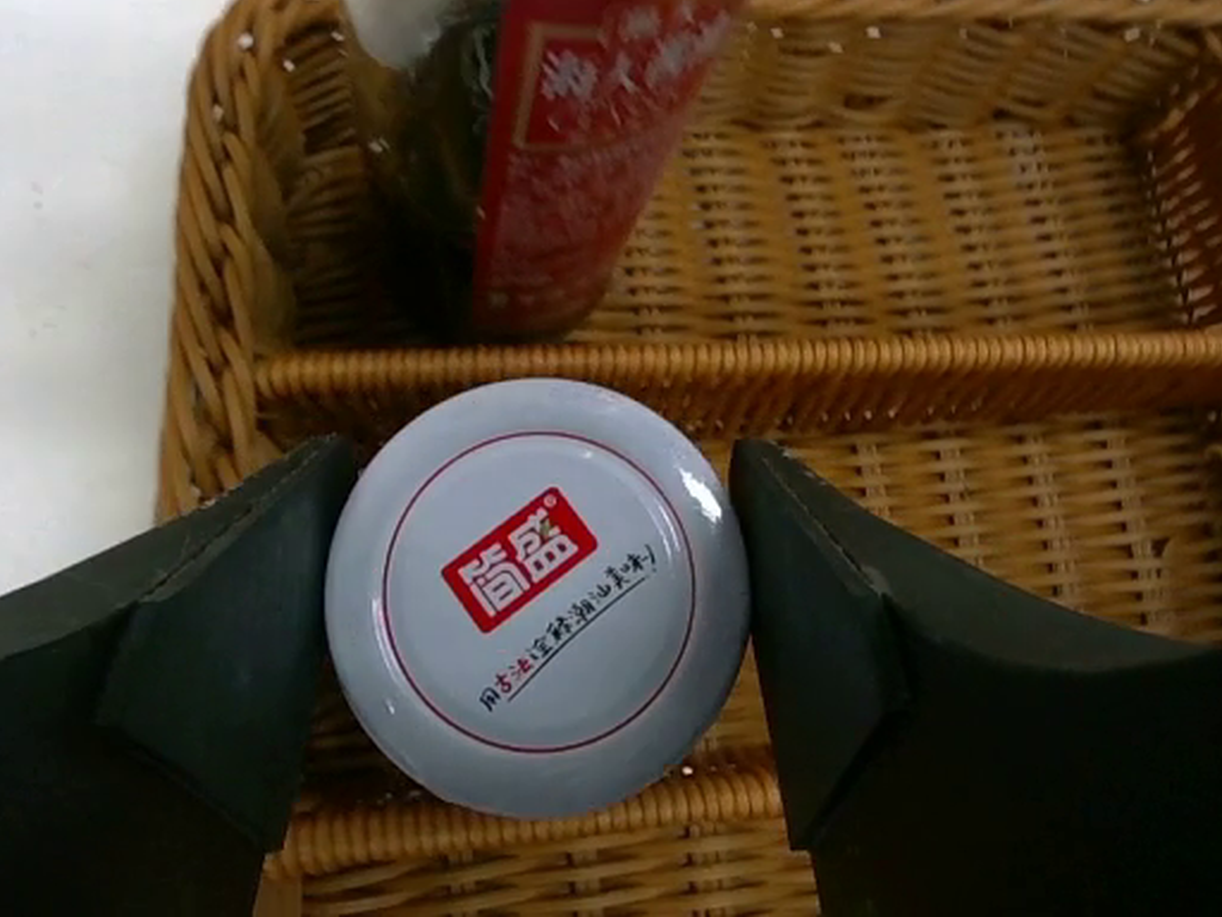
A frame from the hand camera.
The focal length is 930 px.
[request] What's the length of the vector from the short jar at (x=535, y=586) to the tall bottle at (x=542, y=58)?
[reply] about 0.068 metres
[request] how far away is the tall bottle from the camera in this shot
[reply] about 0.116 metres
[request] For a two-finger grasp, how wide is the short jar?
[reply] about 0.056 metres
